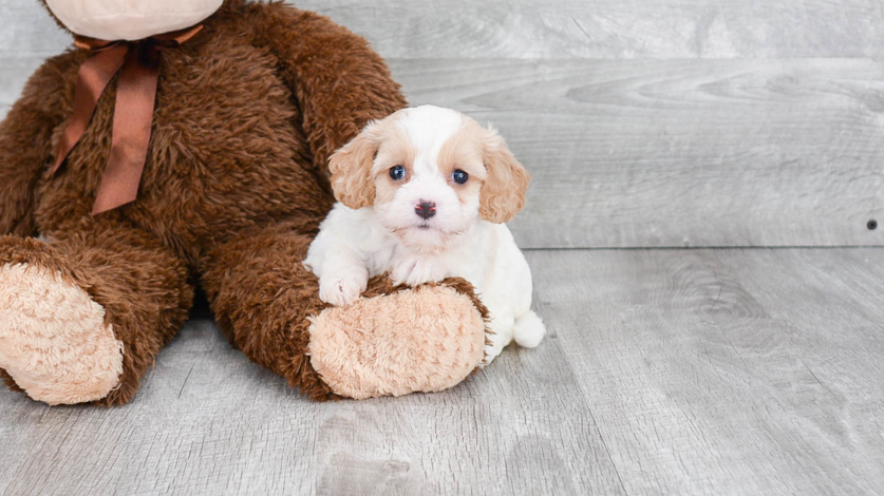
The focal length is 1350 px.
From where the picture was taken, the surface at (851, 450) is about 1.22 m away.
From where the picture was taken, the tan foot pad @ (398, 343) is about 1.26 m away.
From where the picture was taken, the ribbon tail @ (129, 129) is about 1.39 m away.
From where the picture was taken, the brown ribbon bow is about 1.40 m away.
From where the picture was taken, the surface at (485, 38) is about 1.64 m away.
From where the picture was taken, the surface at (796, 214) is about 1.73 m away.
